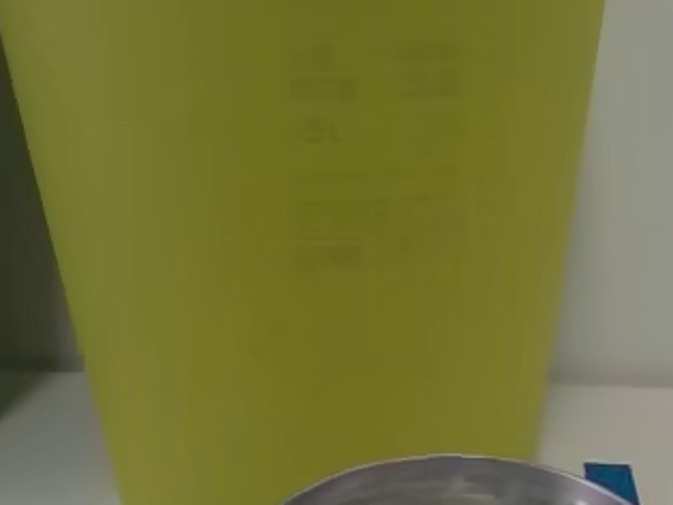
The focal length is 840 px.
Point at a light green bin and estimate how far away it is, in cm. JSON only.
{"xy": [312, 99], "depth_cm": 20.6}
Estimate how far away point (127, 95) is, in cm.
20.7
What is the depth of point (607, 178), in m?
0.391
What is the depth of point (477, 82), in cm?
21.9
